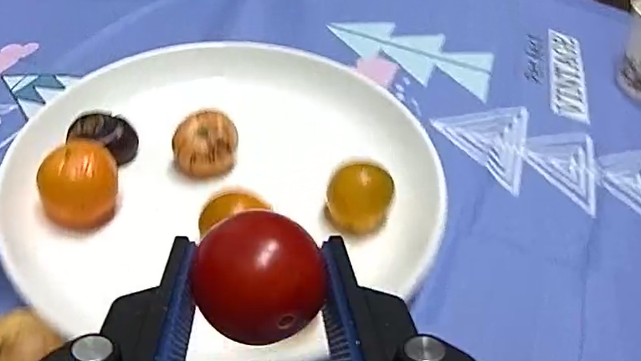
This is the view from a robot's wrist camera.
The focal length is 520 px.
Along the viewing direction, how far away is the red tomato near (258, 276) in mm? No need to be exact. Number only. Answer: 100
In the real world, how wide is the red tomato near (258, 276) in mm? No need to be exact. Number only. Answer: 29
